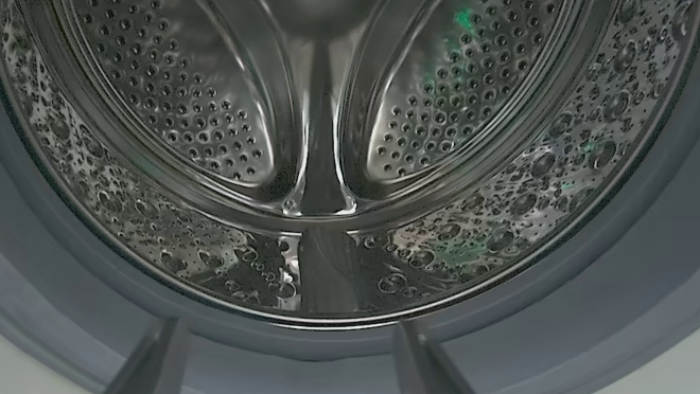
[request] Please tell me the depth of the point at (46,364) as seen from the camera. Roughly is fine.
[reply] Seen from the camera, the point at (46,364) lies at a depth of 19 cm.
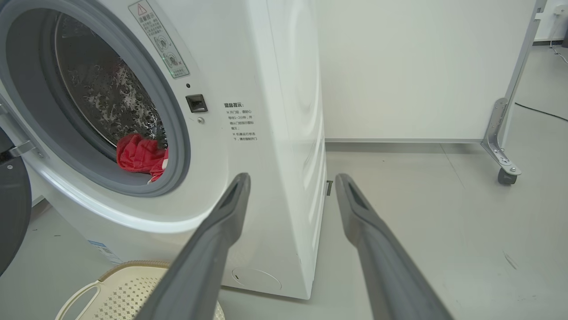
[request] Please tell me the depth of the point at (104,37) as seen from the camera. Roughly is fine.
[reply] Seen from the camera, the point at (104,37) lies at a depth of 23 cm.
